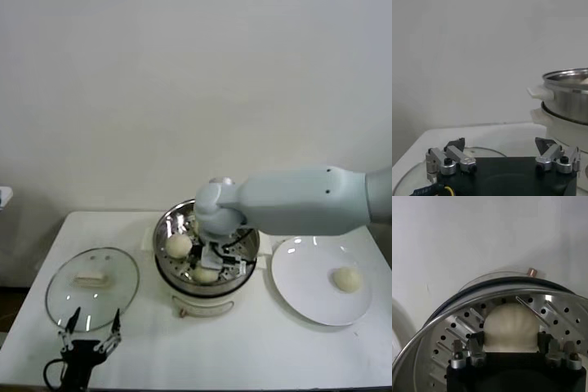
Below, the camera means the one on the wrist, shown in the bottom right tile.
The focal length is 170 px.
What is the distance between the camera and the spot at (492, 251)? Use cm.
The depth is 35.4cm.

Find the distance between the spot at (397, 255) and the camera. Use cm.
Somewhere near 35.2cm.

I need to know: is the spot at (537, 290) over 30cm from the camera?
no

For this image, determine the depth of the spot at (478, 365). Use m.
That's 0.146m.

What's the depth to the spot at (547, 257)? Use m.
0.358m.

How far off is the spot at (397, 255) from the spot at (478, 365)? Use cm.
Close to 29.9cm.

